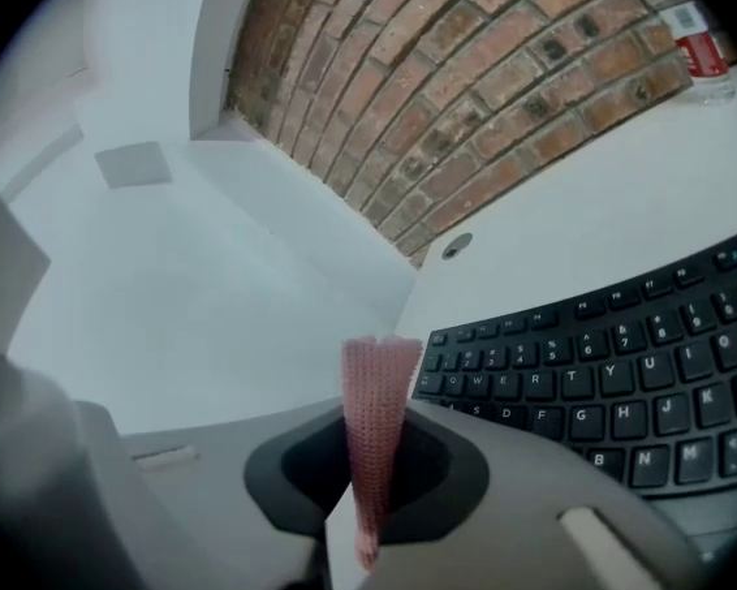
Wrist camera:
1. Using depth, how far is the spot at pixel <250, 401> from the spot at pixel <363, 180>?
55.0 cm
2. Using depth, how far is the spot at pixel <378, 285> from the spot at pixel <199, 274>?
42.4 cm
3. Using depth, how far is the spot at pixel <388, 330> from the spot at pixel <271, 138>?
59.6 cm
